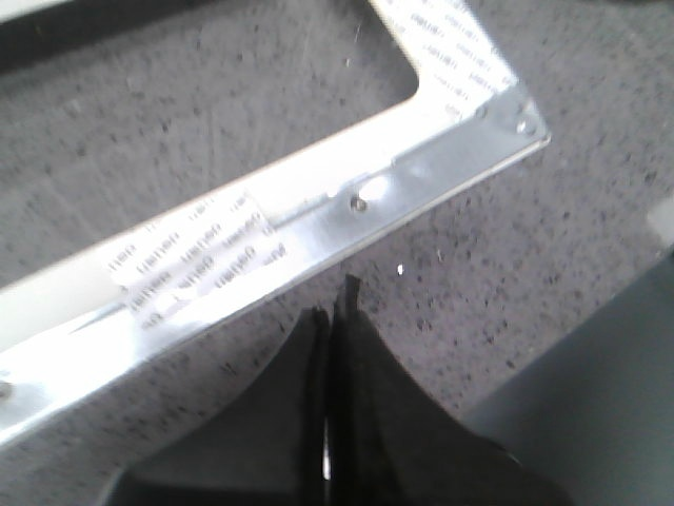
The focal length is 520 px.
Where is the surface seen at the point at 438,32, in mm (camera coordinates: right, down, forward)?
(40, -78, 205)

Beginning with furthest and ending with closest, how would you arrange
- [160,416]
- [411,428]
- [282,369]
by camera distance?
1. [160,416]
2. [282,369]
3. [411,428]

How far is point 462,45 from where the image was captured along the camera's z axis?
0.204m

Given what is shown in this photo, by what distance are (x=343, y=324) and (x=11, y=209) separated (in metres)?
0.148

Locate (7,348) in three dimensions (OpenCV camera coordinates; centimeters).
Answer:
(-9.3, 3.3, 14.6)

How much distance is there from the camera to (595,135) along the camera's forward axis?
0.804ft

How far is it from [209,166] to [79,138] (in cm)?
5.1

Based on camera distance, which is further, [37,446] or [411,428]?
[37,446]

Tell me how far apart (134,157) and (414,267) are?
0.120m

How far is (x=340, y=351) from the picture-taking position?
0.108 meters

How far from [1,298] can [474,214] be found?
0.567 feet

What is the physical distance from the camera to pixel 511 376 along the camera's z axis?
0.201m

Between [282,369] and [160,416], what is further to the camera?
[160,416]

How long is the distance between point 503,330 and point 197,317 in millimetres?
119

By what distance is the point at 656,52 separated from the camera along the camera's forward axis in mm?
270

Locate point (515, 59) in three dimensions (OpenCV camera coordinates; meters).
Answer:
(0.087, -0.083, 0.254)

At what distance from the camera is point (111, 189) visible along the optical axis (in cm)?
20.1

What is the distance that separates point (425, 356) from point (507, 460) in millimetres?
135

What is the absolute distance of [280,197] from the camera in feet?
0.573

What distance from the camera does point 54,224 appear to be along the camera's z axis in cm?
19.2

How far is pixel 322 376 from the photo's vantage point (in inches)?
3.95

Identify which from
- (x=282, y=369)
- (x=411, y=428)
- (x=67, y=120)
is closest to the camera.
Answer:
(x=411, y=428)

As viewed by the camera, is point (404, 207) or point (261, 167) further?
point (261, 167)
